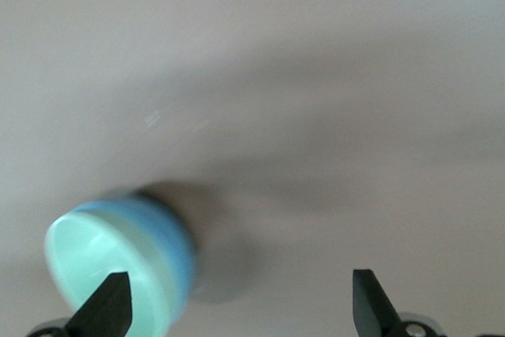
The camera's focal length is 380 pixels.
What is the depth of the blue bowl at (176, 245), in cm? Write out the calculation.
Actual span ≈ 12.6 cm
Opposite edges: (64, 214), (184, 308)
Span in the image = √((184 − 64)² + (308 − 214)²) = 152 px
Distance from the camera = focal length × actual span ÷ span in the image = 380 × 12.6 ÷ 152 = 31.5 cm
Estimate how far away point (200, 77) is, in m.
0.301
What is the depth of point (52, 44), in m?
0.341
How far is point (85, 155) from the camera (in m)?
0.370
